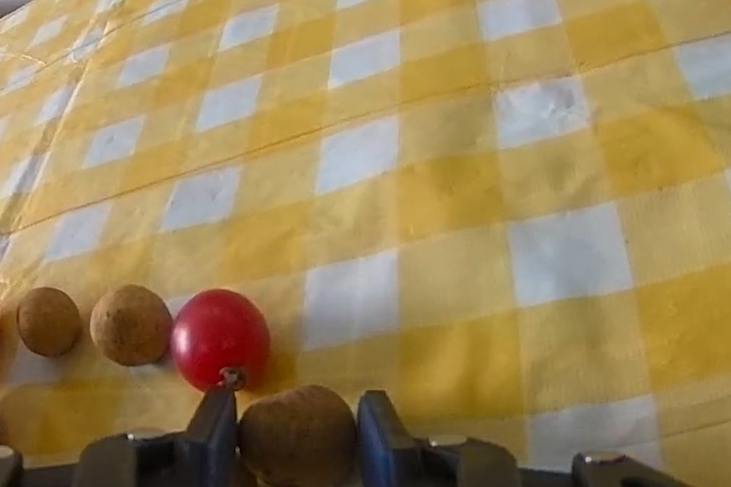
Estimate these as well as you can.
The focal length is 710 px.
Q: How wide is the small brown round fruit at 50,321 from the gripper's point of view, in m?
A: about 0.025 m
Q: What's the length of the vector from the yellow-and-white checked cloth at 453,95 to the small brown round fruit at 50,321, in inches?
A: about 6.3 in
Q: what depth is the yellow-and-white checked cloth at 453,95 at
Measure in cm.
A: about 23.4 cm
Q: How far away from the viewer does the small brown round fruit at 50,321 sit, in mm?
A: about 237 mm
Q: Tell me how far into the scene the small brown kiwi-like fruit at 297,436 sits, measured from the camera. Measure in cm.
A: about 13.5 cm
